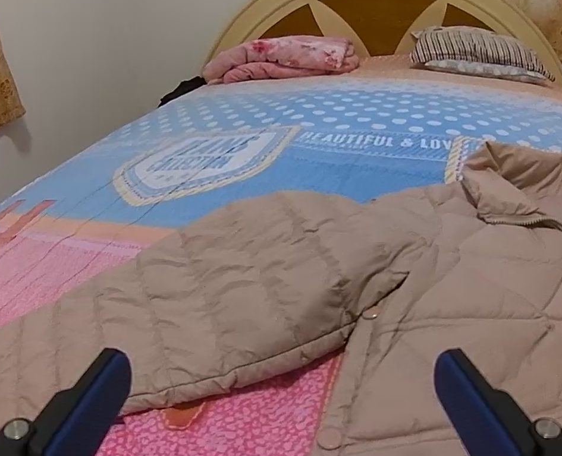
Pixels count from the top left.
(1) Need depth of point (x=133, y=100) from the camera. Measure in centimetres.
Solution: Around 204.2 centimetres
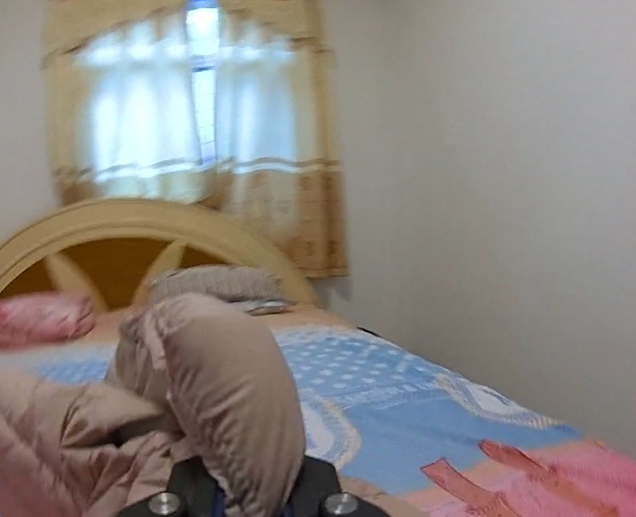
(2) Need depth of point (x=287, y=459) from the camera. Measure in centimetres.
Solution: Around 8.5 centimetres
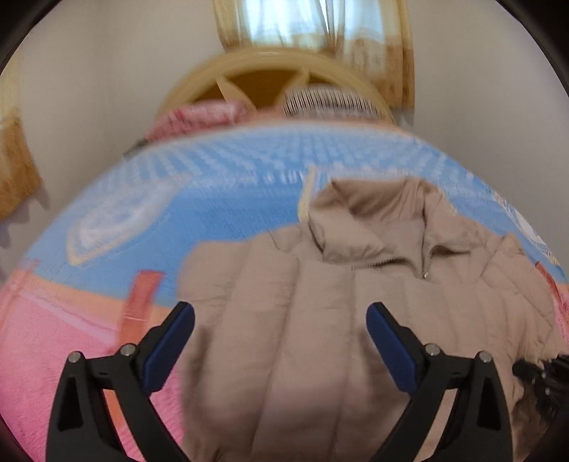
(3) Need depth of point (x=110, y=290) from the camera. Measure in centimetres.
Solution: Around 24.1 centimetres
